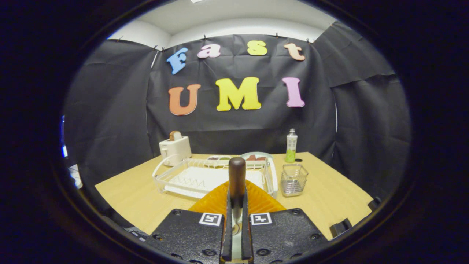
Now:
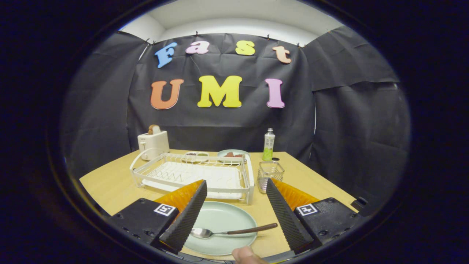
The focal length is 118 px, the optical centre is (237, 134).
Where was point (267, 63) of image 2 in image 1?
[282, 62]
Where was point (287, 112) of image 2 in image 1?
[308, 110]
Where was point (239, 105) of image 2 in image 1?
[258, 106]
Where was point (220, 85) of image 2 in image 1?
[237, 87]
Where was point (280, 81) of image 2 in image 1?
[297, 79]
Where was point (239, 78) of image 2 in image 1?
[256, 79]
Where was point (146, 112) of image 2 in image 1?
[166, 118]
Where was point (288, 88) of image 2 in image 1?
[306, 86]
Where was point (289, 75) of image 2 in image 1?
[306, 72]
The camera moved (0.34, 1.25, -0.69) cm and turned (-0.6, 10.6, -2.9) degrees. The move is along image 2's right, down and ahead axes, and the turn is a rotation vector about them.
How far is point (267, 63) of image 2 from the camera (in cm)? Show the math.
Match in image 1: (282, 62)
Lens distortion: too large to triangulate
Estimated depth ≈ 90.7 cm
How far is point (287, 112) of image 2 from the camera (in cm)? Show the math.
Match in image 1: (308, 110)
Lens distortion: too large to triangulate
Estimated depth ≈ 96.0 cm
